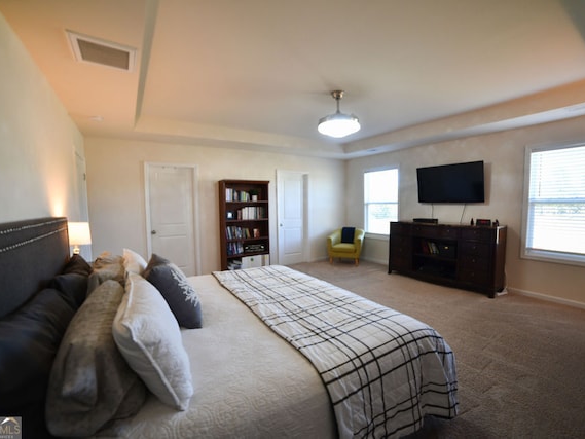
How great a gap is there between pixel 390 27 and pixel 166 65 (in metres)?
1.86

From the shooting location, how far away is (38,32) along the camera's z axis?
58.7 inches

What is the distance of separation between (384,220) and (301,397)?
16.6ft

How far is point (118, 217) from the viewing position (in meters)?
3.98

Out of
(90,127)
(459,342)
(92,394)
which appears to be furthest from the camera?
(90,127)

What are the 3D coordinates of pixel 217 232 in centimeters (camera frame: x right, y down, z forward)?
(-140, 25, 477)

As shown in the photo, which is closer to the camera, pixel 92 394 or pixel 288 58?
pixel 92 394

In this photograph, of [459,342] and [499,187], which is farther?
[499,187]

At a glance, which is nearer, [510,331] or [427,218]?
[510,331]

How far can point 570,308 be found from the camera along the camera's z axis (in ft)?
10.9

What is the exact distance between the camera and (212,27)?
182cm

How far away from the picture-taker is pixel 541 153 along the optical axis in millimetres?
3621

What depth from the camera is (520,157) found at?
3.77m

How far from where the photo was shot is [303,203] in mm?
5913

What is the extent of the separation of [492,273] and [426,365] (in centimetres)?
301

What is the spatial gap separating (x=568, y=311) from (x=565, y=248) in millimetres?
790

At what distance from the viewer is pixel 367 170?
5.90 metres

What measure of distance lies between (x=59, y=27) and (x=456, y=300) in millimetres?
4732

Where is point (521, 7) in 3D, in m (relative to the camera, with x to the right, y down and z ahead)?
(1.49, -1.38, 1.75)

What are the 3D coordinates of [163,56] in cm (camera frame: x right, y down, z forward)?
(-107, -135, 212)

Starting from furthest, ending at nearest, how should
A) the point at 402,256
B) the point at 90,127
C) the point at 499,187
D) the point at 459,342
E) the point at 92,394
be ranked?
the point at 402,256 → the point at 499,187 → the point at 90,127 → the point at 459,342 → the point at 92,394

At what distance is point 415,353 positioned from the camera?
1.44 meters

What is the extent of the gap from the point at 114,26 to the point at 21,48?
641 millimetres
